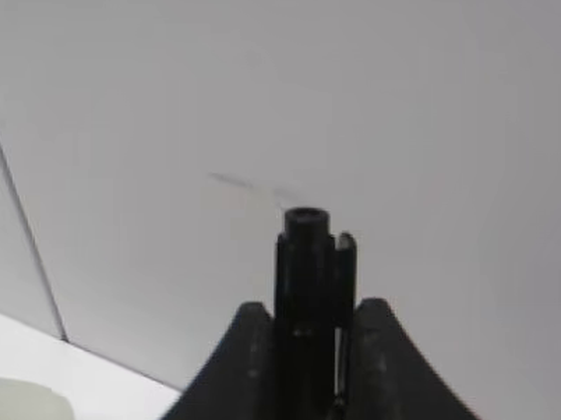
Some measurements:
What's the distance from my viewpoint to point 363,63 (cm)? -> It's roughly 20.4 cm from the lens.
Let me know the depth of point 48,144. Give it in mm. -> I'd estimate 305 mm.
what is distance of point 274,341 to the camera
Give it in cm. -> The camera is 10.6 cm from point 274,341.
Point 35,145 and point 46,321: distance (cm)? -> Best guess: 13.7 cm.
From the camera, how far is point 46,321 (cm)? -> About 40.7 cm from the camera.
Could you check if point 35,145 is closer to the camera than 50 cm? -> Yes.
